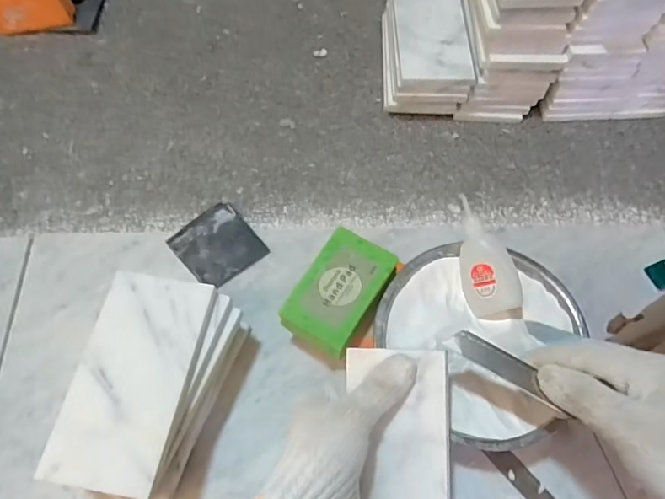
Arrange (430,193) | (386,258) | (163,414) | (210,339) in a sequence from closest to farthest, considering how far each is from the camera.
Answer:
(163,414)
(210,339)
(386,258)
(430,193)

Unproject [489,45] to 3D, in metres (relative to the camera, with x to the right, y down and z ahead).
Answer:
(0.158, -0.204, 0.522)

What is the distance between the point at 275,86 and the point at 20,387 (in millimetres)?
404

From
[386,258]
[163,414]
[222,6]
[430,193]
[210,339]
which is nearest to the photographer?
[163,414]

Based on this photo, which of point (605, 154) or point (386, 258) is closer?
point (386, 258)

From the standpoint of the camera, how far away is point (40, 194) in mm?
536

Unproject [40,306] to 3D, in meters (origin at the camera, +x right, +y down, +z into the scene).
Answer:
(-0.262, 0.052, 0.463)

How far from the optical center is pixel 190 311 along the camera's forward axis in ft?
1.228

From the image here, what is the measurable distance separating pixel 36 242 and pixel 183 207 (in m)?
0.139

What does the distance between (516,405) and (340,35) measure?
488mm

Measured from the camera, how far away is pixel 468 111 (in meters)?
0.580

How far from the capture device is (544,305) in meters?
0.416

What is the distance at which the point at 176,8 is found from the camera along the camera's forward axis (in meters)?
0.674

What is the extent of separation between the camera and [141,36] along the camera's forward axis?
2.145ft

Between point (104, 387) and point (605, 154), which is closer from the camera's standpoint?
point (104, 387)

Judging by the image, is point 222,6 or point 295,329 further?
point 222,6

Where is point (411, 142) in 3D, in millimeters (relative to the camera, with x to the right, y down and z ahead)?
(87, -117, 566)

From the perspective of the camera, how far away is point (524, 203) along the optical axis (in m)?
0.524

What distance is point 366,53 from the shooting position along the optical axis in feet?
2.079

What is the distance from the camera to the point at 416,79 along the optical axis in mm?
536

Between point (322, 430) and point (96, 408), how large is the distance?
153mm

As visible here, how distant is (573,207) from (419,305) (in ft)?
0.727

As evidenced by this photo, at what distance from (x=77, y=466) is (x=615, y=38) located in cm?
58.6
